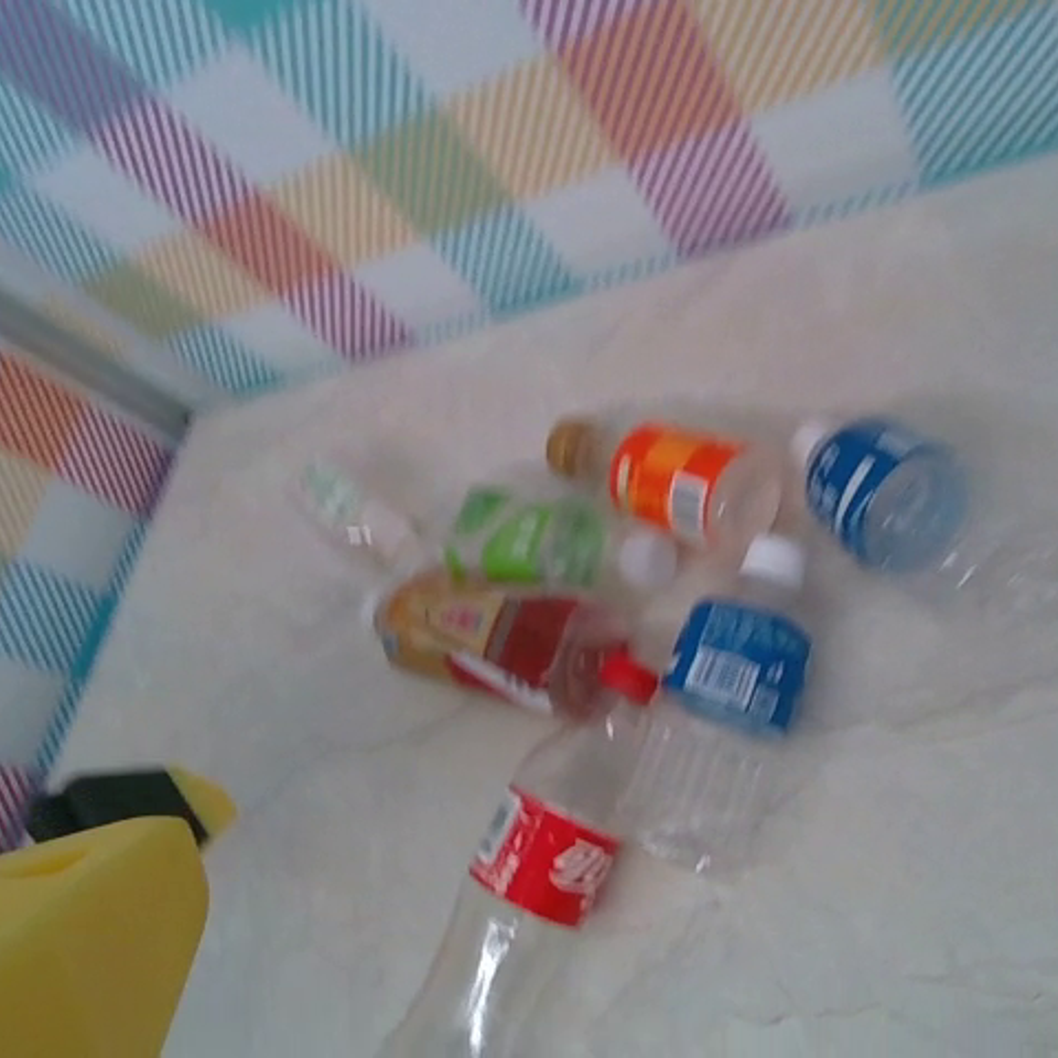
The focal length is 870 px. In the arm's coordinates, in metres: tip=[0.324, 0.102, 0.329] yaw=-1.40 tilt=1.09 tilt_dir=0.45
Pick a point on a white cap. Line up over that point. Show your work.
White cap: pixel (772, 560)
Where the gripper would land: (1017, 1014)
Error right in the image ≈ -0.063 m
Error up in the image ≈ 0.198 m
Image right, in the arm's axes = (cos(yaw), sin(yaw)) = (cos(-1.40), sin(-1.40)) = (0.170, -0.985)
Image up, in the arm's axes = (-sin(yaw), cos(yaw)) = (0.985, 0.170)
Move = error right × image right + error up × image up = -0.063 × (0.170, -0.985) + 0.198 × (0.985, 0.170) = (0.184, 0.096) m
Goal = tip + move = (0.324, 0.102) + (0.184, 0.096) = (0.508, 0.198) m
Distance to move = √(0.184² + 0.096²) = 0.208 m
Lined up already (within 0.02 m)? 0.208 ≥ 0.02, so no
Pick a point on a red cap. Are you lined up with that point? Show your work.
Red cap: pixel (620, 673)
Where the gripper would land: (1017, 1014)
Error right in the image ≈ -0.146 m
Error up in the image ≈ 0.153 m
Image right, in the arm's axes = (cos(yaw), sin(yaw)) = (cos(-1.40), sin(-1.40)) = (0.170, -0.985)
Image up, in the arm's axes = (-sin(yaw), cos(yaw)) = (0.985, 0.170)
Move = error right × image right + error up × image up = -0.146 × (0.170, -0.985) + 0.153 × (0.985, 0.170) = (0.126, 0.170) m
Goal = tip + move = (0.324, 0.102) + (0.126, 0.170) = (0.450, 0.272) m
Distance to move = √(0.126² + 0.170²) = 0.212 m
Lined up (within 0.02 m)? 0.212 ≥ 0.02, so no
